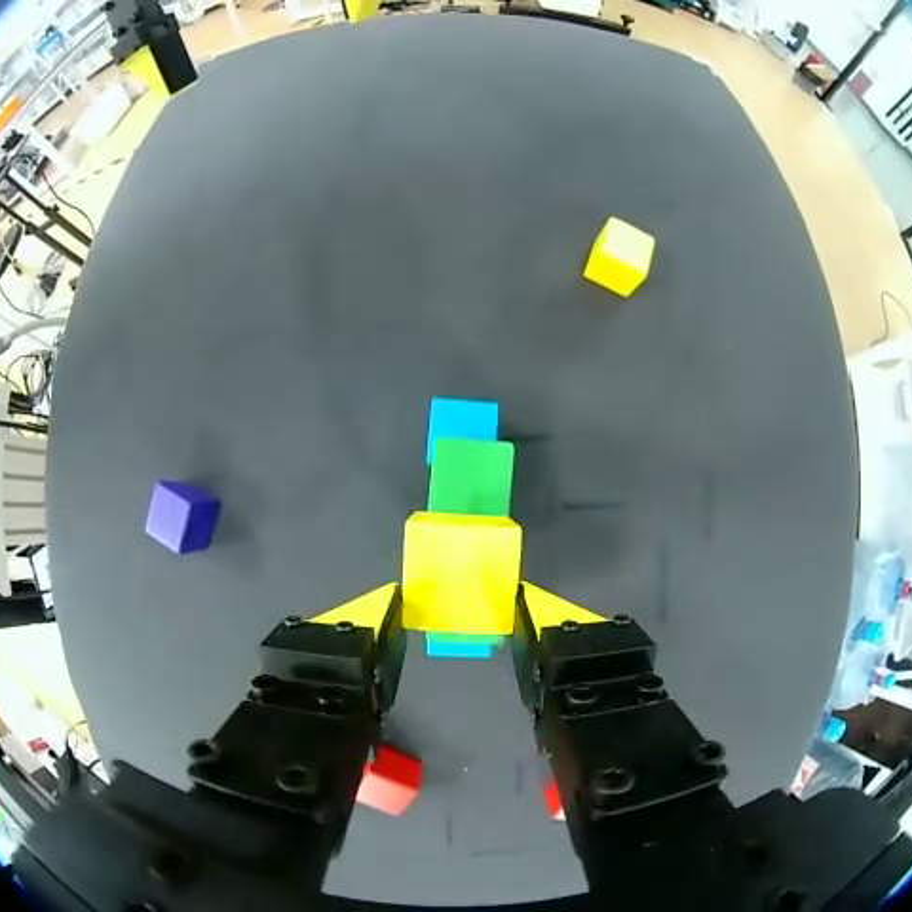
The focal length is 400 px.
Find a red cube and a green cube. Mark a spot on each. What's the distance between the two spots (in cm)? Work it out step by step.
Red cube: at (386, 770), depth ≈ 16.0 cm
Green cube: at (470, 470), depth ≈ 14.4 cm
Difference across the image ≈ 17.4 cm
Depth difference = 16.0 - 14.4 = 1.6 cm
Distance = √(difference across the image² + depth difference²) = √(17.4² + 1.6²) = 17.5 cm
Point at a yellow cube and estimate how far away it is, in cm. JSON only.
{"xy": [618, 265], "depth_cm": 19.5}
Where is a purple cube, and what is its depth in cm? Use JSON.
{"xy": [183, 513], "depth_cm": 16.4}
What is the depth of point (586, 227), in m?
0.22
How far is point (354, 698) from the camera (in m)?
0.06
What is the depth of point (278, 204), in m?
0.22
